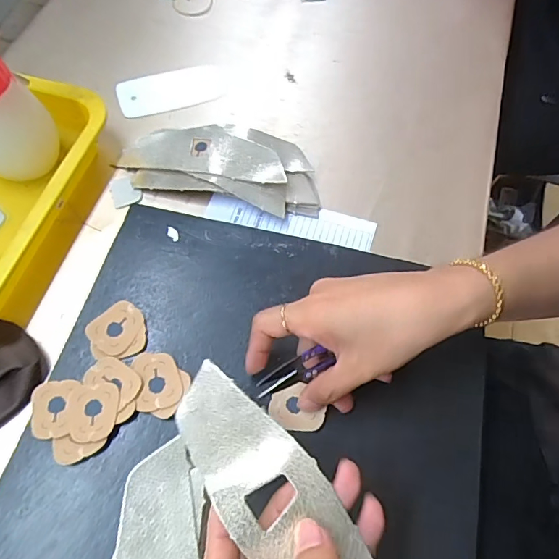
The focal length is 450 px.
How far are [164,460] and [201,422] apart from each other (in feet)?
0.207

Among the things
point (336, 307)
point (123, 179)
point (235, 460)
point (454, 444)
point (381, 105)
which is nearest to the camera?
point (235, 460)

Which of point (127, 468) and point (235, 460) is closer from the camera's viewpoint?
point (235, 460)

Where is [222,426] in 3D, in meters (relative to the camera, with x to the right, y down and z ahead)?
(-0.030, 0.078, 0.238)

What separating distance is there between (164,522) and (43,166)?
1.046ft

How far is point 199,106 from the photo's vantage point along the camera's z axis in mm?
464

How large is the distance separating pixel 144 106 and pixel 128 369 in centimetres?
27.9

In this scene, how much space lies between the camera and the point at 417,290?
0.274 metres

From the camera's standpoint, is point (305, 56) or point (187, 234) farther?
point (305, 56)

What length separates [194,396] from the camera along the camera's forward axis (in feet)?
0.832

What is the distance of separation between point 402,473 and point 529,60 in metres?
0.581

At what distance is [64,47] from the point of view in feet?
1.627

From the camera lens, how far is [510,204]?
42.85 inches

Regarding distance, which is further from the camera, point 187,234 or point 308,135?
point 308,135

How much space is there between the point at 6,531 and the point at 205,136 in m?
0.334

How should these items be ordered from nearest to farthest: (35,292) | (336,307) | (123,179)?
(336,307) → (35,292) → (123,179)

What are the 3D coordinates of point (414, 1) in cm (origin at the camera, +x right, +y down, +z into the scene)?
(16.8, -34.7, 56.3)

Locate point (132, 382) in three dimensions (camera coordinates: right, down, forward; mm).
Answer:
(-102, 72, 313)

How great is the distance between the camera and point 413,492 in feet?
0.988

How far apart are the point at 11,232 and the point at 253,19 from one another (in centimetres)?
34.8

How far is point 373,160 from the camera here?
44.5 cm

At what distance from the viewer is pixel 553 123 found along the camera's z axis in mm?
626

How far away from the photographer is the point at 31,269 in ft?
1.246
